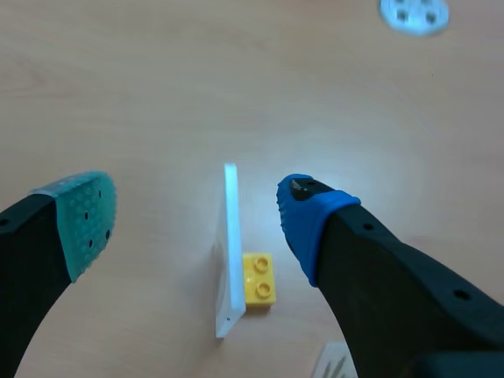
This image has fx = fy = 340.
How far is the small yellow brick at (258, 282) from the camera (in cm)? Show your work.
True size ≈ 3.4 cm
Edge pixels: (257, 254), (260, 306)
Size in pixels = √((260 - 257)² + (306 - 254)²) = 52 px
Depth = focal length · true size / size in pixels = 340 · 3.4 / 52 = 22.2 cm
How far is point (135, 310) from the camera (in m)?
0.228
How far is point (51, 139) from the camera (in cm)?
28.9
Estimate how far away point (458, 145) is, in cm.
29.6
